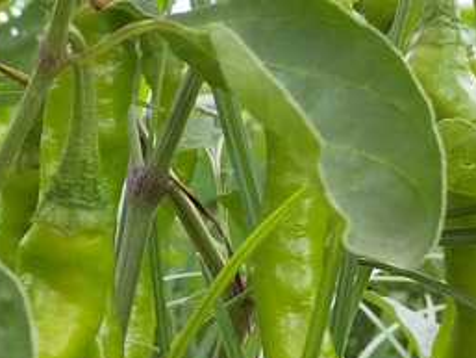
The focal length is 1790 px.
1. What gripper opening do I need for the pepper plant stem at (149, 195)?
About 1 centimeter.
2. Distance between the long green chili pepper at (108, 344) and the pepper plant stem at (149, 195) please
Approximately 6 centimeters.
